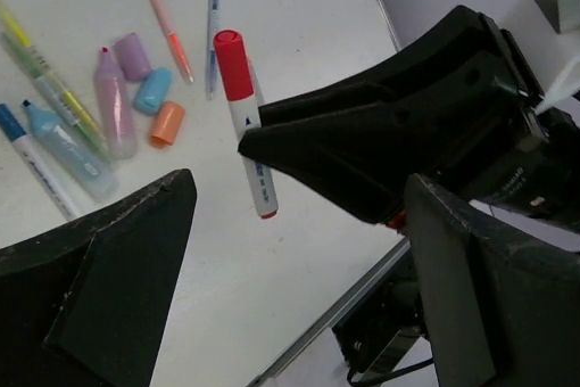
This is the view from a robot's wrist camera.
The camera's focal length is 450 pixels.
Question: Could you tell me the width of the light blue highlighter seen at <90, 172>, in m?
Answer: 0.024 metres.

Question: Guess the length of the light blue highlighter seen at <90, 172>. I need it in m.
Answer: 0.101 metres.

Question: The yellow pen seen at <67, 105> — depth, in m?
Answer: 0.385 metres.

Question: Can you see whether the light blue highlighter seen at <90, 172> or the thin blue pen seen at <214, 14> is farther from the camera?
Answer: The thin blue pen.

